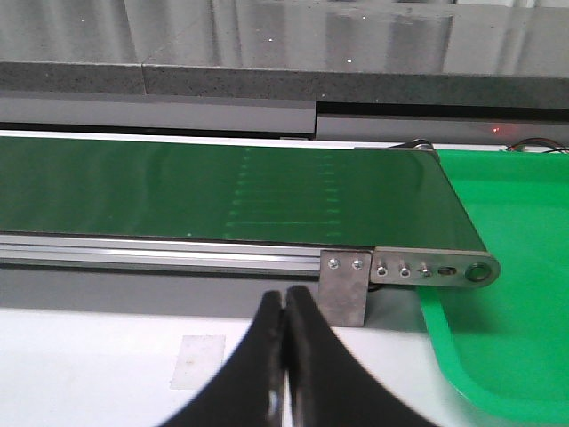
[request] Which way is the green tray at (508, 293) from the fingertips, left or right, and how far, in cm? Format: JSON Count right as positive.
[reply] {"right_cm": 17.5}
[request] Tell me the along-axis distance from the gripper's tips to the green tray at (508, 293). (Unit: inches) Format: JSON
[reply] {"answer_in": 8.1}
